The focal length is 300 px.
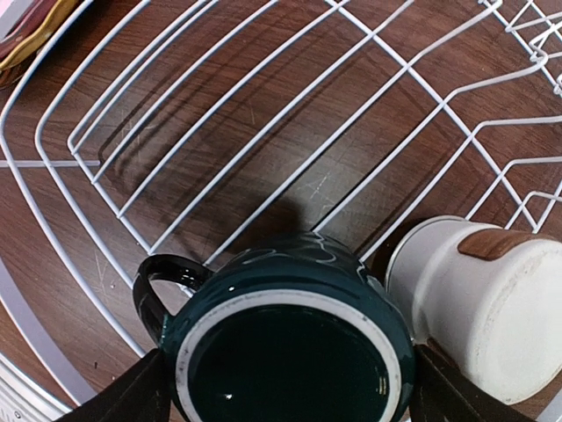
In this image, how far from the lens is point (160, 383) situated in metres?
0.080

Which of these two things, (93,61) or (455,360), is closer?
(455,360)

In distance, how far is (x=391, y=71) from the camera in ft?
0.597

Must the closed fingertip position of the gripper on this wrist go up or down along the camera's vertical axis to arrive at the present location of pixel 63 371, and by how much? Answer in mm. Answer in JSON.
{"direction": "down", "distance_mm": 94}

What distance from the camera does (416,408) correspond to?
0.078 m

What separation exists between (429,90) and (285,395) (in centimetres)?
20.1

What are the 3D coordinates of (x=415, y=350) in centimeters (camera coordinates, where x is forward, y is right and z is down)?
(8.5, 4.3, 4.7)

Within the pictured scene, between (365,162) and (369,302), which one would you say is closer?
(369,302)

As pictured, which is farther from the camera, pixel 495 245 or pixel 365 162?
pixel 365 162

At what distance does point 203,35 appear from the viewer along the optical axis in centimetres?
18.6

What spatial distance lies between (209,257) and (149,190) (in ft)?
0.201

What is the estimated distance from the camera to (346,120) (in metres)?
0.183

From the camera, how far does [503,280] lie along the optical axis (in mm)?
75

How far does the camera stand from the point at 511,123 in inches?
7.03

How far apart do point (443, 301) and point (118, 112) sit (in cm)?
22.9

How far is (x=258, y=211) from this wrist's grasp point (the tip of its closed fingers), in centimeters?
10.8

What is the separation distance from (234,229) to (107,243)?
9.8 cm

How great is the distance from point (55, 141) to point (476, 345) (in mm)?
293

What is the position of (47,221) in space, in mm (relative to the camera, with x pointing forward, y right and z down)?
(191, -195, 10)

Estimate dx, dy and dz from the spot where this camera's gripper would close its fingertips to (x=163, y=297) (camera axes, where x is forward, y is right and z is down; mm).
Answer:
(96, -86, 7)

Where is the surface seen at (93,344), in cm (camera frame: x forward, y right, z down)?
(19.0, -15.6, 11.0)

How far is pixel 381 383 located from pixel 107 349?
21.4 cm

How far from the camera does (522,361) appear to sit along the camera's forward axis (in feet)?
0.235

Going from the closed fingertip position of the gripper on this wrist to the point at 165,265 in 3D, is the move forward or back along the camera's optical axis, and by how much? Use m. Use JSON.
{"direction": "forward", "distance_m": 0.048}

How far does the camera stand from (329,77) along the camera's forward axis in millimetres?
183
